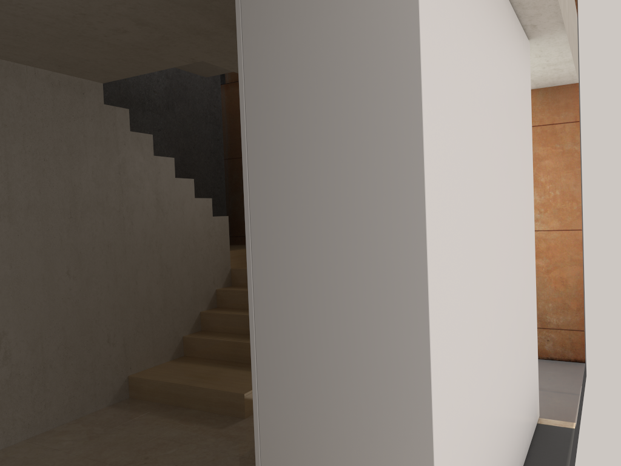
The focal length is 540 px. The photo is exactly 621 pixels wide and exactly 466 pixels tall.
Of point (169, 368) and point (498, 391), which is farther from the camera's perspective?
point (169, 368)

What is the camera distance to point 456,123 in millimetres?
1760

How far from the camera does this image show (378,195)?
151cm

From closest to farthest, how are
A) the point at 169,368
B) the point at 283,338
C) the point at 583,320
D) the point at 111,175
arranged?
the point at 283,338
the point at 111,175
the point at 169,368
the point at 583,320

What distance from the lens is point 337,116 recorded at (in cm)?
157

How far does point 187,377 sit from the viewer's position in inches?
167

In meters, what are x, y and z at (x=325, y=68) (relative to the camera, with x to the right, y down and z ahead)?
(0.04, -0.48, 1.58)

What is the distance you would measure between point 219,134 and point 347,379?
18.1 feet

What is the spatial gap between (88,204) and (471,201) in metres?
3.08

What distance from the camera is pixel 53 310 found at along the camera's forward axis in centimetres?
377

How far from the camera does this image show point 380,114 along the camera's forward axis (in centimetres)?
150

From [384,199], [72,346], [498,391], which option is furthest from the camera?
[72,346]

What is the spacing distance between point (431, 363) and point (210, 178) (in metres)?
5.38

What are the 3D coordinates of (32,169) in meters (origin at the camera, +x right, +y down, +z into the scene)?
(-1.89, -0.43, 3.65)

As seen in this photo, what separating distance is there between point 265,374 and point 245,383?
2.40m

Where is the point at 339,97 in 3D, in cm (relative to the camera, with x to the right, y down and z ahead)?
(8, -39, 156)

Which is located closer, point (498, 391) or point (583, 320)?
point (498, 391)

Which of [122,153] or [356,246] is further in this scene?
[122,153]

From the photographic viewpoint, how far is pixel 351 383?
1584 mm

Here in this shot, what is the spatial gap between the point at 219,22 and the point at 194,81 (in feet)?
11.4

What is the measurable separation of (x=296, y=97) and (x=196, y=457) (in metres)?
2.44

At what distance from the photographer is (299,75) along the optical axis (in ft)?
5.31

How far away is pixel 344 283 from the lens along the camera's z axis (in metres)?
1.58
